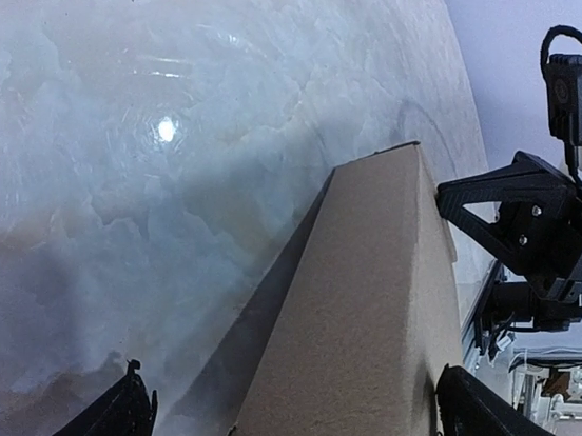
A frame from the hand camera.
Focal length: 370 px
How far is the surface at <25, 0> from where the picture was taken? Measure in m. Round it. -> Seen from the camera, the surface at <25, 0> lies at a depth of 0.09 m.
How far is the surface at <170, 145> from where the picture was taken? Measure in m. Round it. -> Seen from the camera, the surface at <170, 145> lies at a depth of 0.14 m.
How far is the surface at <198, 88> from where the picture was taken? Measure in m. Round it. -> Seen from the camera, the surface at <198, 88> lies at a depth of 0.15 m.
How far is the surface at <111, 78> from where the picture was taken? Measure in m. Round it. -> Seen from the camera, the surface at <111, 78> lies at a depth of 0.12 m.
